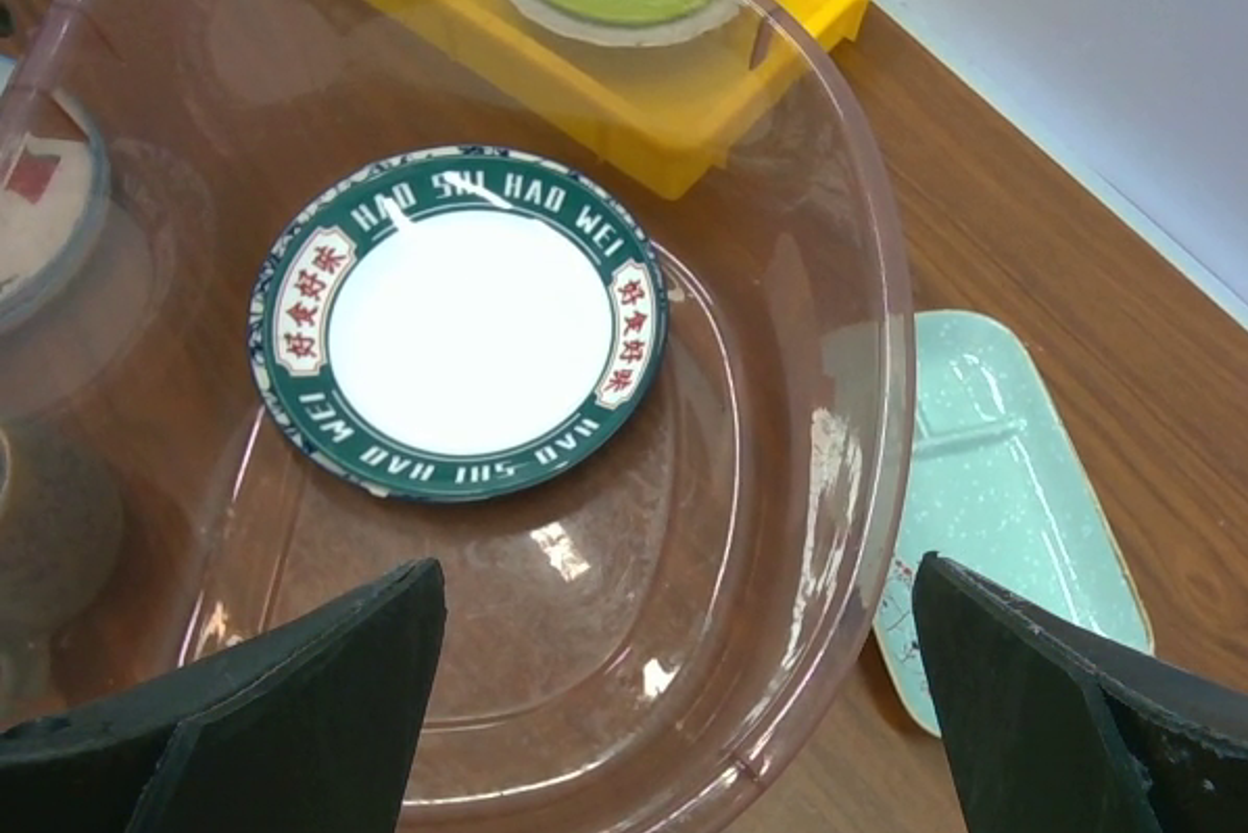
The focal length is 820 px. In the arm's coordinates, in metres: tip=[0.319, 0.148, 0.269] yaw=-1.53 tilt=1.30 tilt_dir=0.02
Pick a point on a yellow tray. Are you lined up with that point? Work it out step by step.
Yellow tray: pixel (660, 113)
Where the gripper would land if lowered vertically: (638, 737)
Gap right in the image ~ 0.003 m
Gap up in the image ~ 0.300 m
Image right, in the arm's axes = (cos(yaw), sin(yaw)) = (cos(-1.53), sin(-1.53)) = (0.041, -0.999)
Image up, in the arm's axes = (-sin(yaw), cos(yaw)) = (0.999, 0.041)
Move = gap right * image right + gap up * image up = 0.003 * (0.041, -0.999) + 0.300 * (0.999, 0.041) = (0.300, 0.009) m
Target = tip + move = (0.319, 0.148) + (0.300, 0.009) = (0.619, 0.157) m
Distance to move = sqrt(0.300**2 + 0.009**2) = 0.300 m
Lined up (within 0.02 m)? 0.300 >= 0.02, so no
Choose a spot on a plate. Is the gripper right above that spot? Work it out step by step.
Plate: pixel (462, 307)
Where the gripper would land if lowered vertically: (638, 737)
Gap right in the image ~ -0.099 m
Gap up in the image ~ 0.216 m
Image right, in the arm's axes = (cos(yaw), sin(yaw)) = (cos(-1.53), sin(-1.53)) = (0.041, -0.999)
Image up, in the arm's axes = (-sin(yaw), cos(yaw)) = (0.999, 0.041)
Move = gap right * image right + gap up * image up = -0.099 * (0.041, -0.999) + 0.216 * (0.999, 0.041) = (0.212, 0.108) m
Target = tip + move = (0.319, 0.148) + (0.212, 0.108) = (0.531, 0.256) m
Distance to move = sqrt(0.212**2 + 0.108**2) = 0.238 m
Lined up (within 0.02 m)? 0.238 >= 0.02, so no
